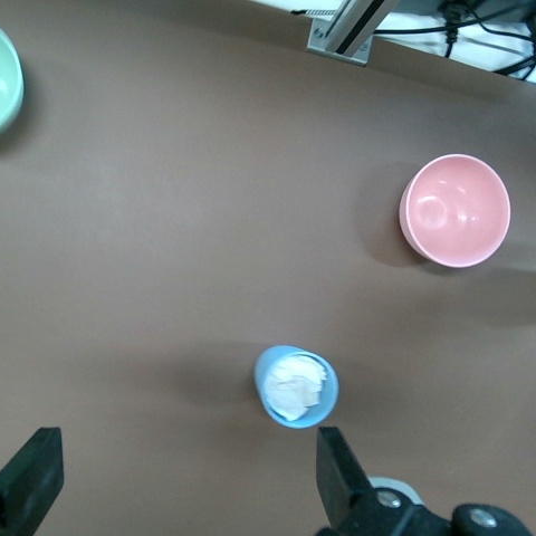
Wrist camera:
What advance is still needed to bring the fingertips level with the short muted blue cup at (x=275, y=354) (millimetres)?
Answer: 322 mm
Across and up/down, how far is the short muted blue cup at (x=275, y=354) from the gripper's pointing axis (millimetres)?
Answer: Right 75 mm, down 58 mm
